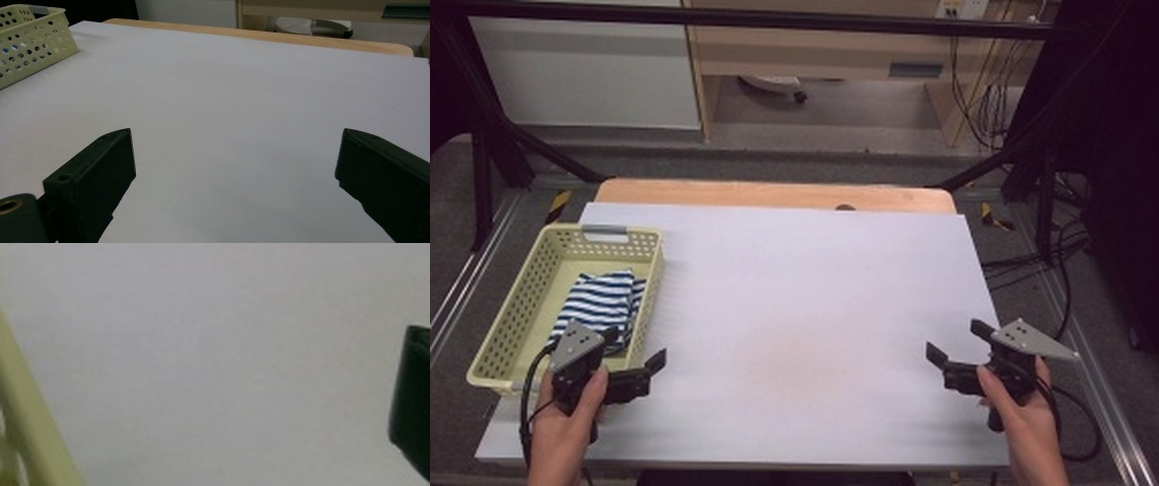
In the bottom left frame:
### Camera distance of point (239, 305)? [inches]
roughly 10.5 in

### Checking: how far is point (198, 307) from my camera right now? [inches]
roughly 10.2 in

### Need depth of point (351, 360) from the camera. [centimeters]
roughly 26.3 cm

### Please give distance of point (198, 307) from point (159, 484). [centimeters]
roughly 9.8 cm

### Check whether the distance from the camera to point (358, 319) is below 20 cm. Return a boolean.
false

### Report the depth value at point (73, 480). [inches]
roughly 3.9 in

